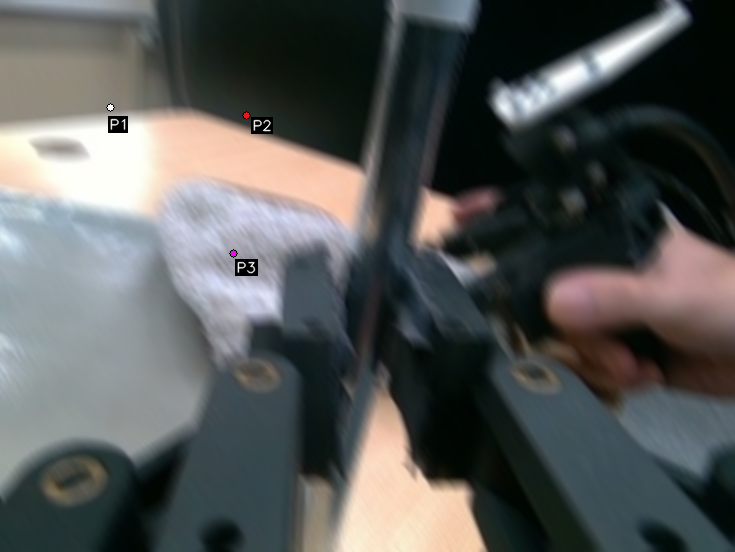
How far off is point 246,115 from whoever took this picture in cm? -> about 138.3 cm
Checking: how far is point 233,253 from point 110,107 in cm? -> about 177.9 cm
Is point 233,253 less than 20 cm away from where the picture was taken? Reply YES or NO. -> NO
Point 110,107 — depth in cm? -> about 175.6 cm
